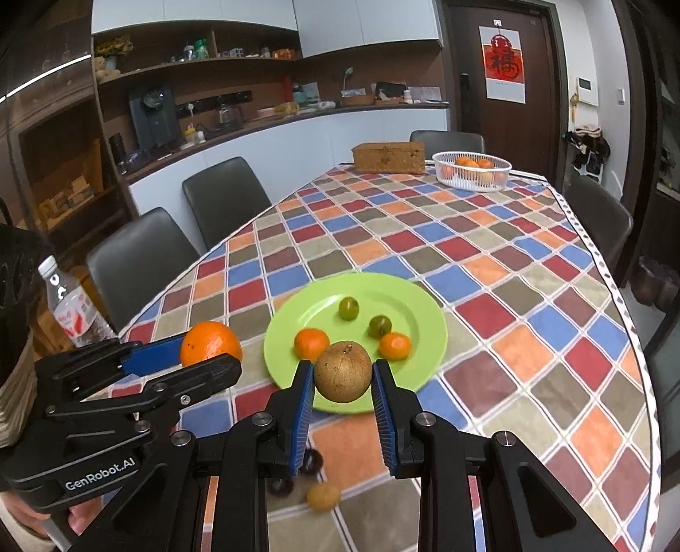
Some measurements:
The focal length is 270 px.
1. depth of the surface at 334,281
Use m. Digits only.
0.402
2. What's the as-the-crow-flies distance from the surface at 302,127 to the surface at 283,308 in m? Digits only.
1.625
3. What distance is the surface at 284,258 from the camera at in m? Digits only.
0.519
